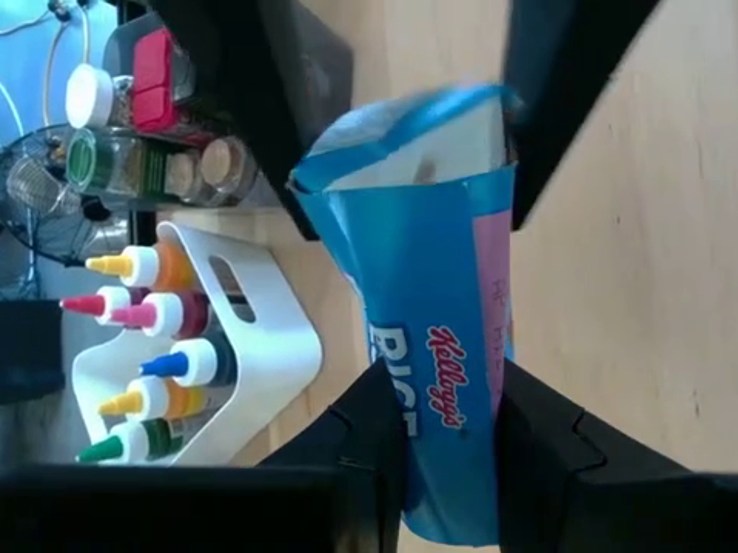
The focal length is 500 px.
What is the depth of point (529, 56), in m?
0.083
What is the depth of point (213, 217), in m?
0.438
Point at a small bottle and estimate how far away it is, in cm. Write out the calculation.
Position in the image: (199, 362)
Edges: (154, 359), (234, 359)
Span in pixels = 234 - 154 = 80 px
Physical span ≈ 4.5 cm
Depth = focal length * physical span / span in pixels = 500 * 4.5 / 80 = 28.1 cm
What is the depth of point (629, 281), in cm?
24.5
